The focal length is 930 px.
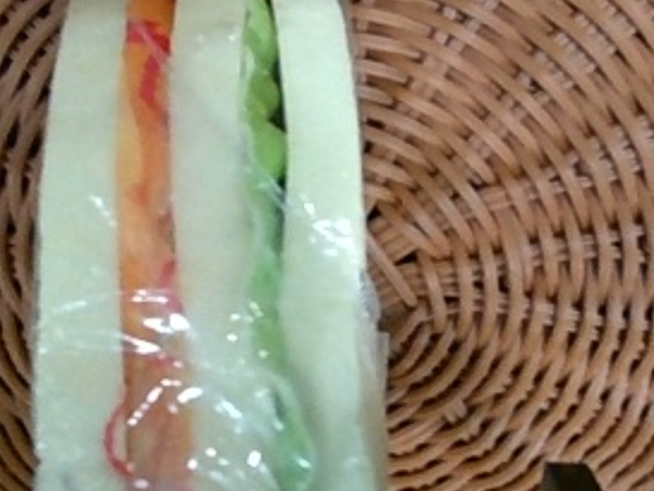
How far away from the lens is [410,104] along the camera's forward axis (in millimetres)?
179

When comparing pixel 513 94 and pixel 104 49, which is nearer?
pixel 104 49

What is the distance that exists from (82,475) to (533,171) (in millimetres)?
102

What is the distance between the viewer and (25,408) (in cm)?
21.2

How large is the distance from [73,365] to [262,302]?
0.028m

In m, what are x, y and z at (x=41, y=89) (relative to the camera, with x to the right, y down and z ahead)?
(-0.057, -0.031, 0.185)

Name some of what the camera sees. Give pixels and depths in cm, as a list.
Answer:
- sandwich (207,360): 13.2 cm
- basket (650,73): 17.4 cm

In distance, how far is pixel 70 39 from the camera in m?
0.149

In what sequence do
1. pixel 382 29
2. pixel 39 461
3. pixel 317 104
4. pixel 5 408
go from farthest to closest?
pixel 5 408 > pixel 382 29 > pixel 317 104 > pixel 39 461

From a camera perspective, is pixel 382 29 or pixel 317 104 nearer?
pixel 317 104

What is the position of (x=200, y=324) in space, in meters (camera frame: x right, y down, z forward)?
(-0.018, 0.011, 0.133)

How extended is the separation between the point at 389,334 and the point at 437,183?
3.4 cm

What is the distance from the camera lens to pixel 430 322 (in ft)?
0.642

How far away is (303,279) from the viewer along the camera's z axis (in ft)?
0.455

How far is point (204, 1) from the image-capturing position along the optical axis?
0.499 ft

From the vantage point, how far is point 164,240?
137 millimetres

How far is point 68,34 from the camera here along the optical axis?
0.490ft

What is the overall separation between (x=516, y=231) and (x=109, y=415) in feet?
0.304
